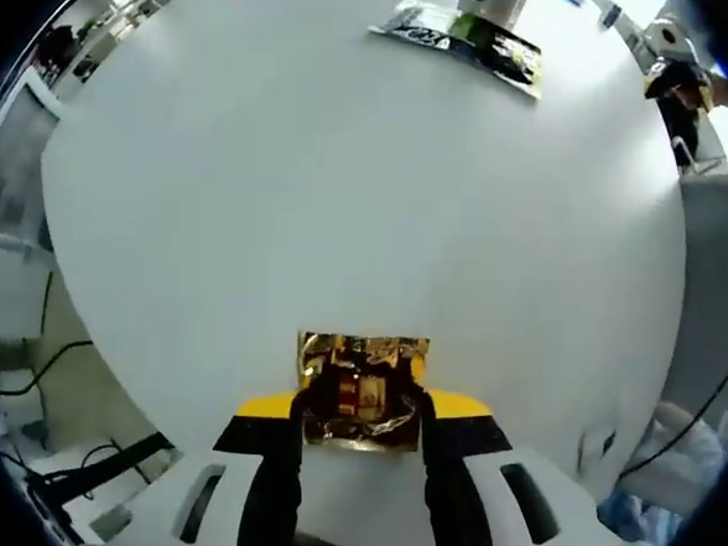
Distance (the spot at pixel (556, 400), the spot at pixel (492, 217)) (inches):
5
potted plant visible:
false
